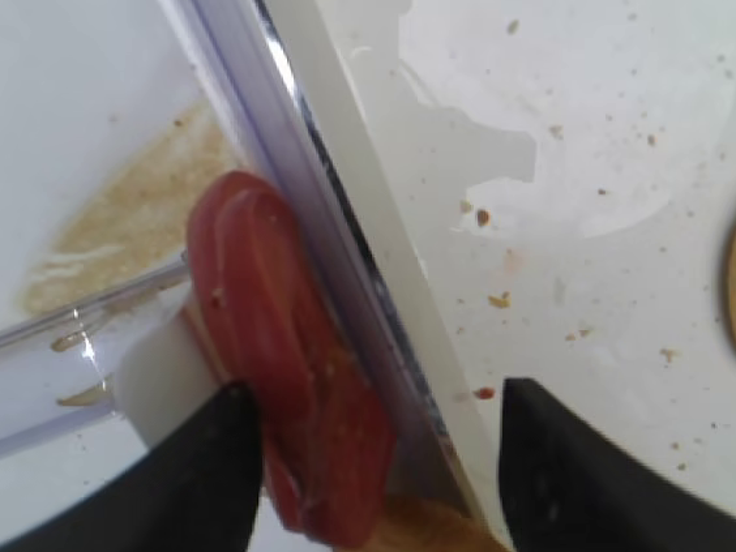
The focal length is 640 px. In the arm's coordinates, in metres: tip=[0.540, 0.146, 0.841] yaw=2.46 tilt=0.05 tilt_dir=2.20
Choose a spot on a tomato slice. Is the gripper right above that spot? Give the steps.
Tomato slice: pixel (328, 432)
Where the gripper would land: (370, 321)
Gap right in the image: about -0.011 m
Gap up in the image: about -0.006 m
Image right, in the arm's axes = (cos(yaw), sin(yaw)) = (cos(2.46), sin(2.46)) = (-0.777, 0.630)
Image up, in the arm's axes = (-sin(yaw), cos(yaw)) = (-0.630, -0.777)
Move = gap right * image right + gap up * image up = -0.011 * (-0.777, 0.630) + (-0.006) * (-0.630, -0.777) = (0.012, -0.002) m
Target = tip + move = (0.540, 0.146) + (0.012, -0.002) = (0.552, 0.144) m
Distance to move = sqrt(0.012^2 + (-0.002)^2) = 0.012 m
Lined up (within 0.02 m)? 0.012 < 0.02, so yes
